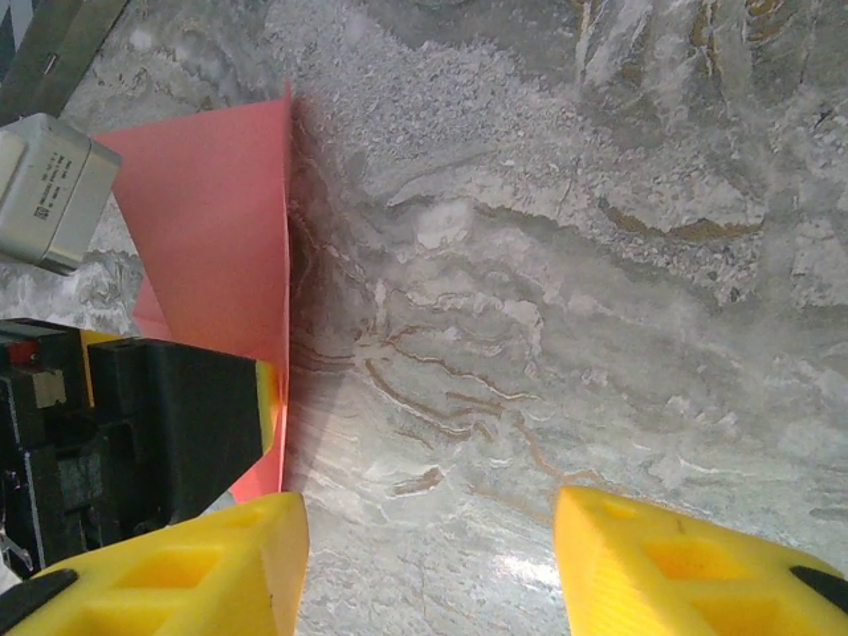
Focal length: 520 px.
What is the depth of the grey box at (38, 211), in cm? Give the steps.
True span: about 4.2 cm
Edges: (22, 260), (67, 125)
Apparent span = sqrt((67 - 22)^2 + (260 - 125)^2) = 142 px
Distance from the camera = focal length * true span / apparent span = 520 * 4.2 / 142 = 15.4 cm
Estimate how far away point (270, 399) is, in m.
0.192
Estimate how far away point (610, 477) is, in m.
0.144
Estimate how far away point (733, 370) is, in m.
0.125
